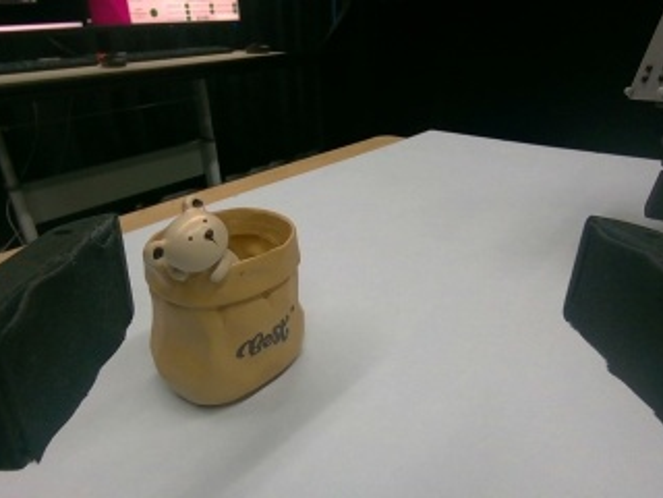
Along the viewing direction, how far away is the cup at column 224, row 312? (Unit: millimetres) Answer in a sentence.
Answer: In this image, the depth of the cup at column 224, row 312 is roughly 205 mm.
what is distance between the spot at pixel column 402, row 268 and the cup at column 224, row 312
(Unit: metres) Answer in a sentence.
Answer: The Euclidean distance from the spot at pixel column 402, row 268 to the cup at column 224, row 312 measures 0.179 m.
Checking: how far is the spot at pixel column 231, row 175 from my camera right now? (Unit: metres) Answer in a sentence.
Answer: The spot at pixel column 231, row 175 sits 2.620 m from the camera.
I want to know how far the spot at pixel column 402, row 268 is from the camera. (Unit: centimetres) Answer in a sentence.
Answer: The spot at pixel column 402, row 268 sits 35.1 cm from the camera.
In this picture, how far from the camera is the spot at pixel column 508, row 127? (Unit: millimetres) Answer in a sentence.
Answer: From the lens, the spot at pixel column 508, row 127 is about 1188 mm away.
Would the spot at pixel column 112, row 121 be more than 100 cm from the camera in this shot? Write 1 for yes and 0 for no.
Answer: 1
